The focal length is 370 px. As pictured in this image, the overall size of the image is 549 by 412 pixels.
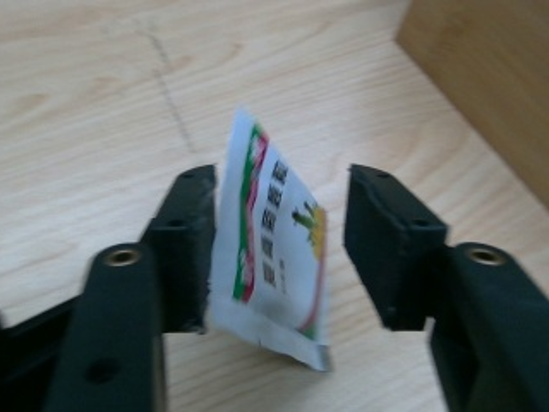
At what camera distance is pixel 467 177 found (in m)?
0.199

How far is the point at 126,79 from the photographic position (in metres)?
0.208

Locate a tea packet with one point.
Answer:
(277, 246)

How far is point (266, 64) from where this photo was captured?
0.737ft

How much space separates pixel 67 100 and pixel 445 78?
0.701 ft

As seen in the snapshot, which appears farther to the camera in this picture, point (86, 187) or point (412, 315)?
point (86, 187)

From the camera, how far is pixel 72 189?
17.2 centimetres

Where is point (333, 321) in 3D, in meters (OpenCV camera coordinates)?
(0.025, 0.049, 0.157)

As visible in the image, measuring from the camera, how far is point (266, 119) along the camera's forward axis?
0.671 ft

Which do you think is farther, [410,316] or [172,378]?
[172,378]

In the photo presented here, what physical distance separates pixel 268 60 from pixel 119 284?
19.2cm

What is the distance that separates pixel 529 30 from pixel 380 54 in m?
0.085

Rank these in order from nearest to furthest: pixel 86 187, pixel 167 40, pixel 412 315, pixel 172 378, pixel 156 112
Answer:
pixel 412 315
pixel 172 378
pixel 86 187
pixel 156 112
pixel 167 40

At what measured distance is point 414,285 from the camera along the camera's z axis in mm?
83

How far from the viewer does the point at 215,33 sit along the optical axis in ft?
0.765

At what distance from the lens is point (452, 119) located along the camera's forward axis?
0.218m

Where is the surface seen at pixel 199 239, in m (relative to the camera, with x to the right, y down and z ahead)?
(-0.016, 0.007, 0.081)

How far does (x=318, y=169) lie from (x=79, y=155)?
0.120 metres
